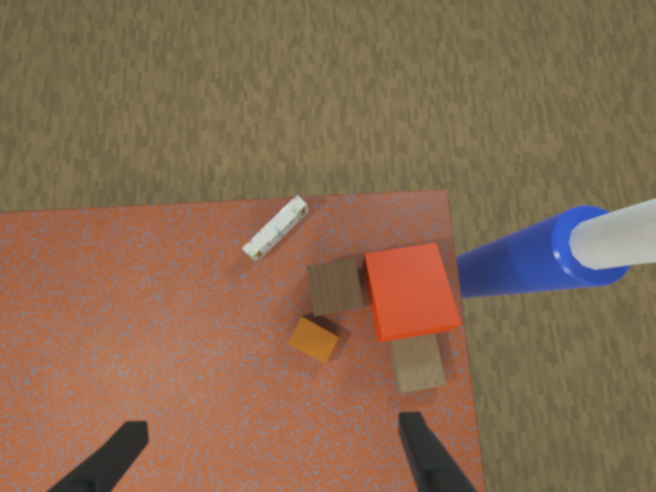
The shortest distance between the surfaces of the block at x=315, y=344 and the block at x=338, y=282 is 6 millimetres.
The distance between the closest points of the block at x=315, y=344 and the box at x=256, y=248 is 78 millimetres.
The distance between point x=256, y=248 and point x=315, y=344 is 116 millimetres.
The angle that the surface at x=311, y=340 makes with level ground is 0 degrees.
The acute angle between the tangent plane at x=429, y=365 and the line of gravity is 90 degrees.
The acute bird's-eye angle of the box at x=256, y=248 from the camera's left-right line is 46 degrees.
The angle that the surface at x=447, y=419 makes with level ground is 0 degrees.
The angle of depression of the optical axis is 79 degrees.
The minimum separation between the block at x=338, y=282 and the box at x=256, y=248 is 48 millimetres.
